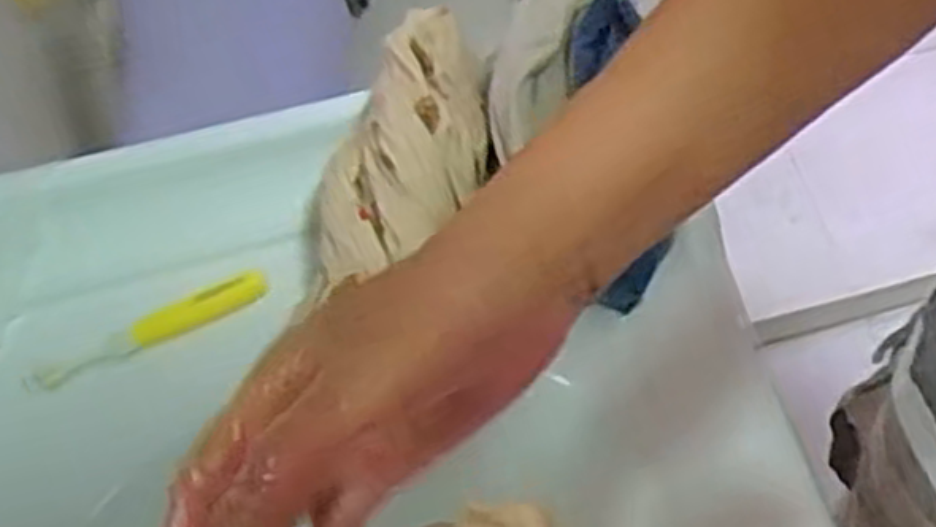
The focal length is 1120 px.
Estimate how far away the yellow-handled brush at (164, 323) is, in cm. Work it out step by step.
Edge pixels: (31, 383), (267, 281)
Physical span across the view ≈ 13.0 cm
Span in the image = √((267 − 31)² + (383 − 281)²) = 257 px
Depth = focal length × physical span ÷ span in the image = 1120 × 13.0 ÷ 257 = 56.7 cm
